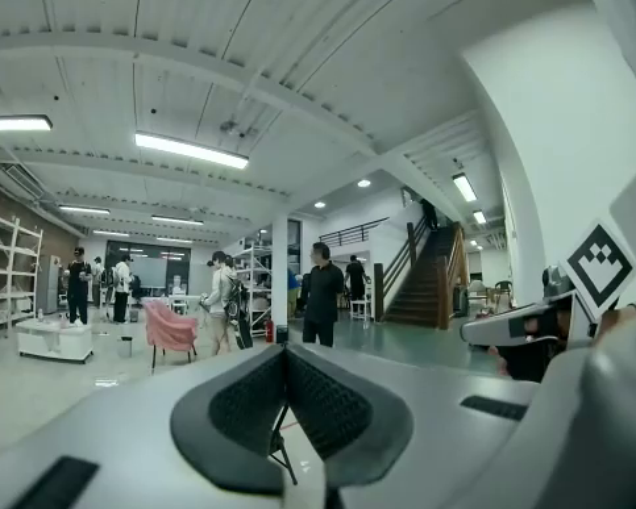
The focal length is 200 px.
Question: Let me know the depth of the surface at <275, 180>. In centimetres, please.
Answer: approximately 319.2 cm

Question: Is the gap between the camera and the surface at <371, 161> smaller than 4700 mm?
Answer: yep

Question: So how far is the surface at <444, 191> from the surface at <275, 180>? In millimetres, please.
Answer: approximately 3340 mm

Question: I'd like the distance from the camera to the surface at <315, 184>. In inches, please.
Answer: approximately 127.0 in

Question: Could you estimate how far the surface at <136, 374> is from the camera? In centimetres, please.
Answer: approximately 152.3 cm

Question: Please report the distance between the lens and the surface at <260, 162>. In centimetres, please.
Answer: approximately 258.8 cm

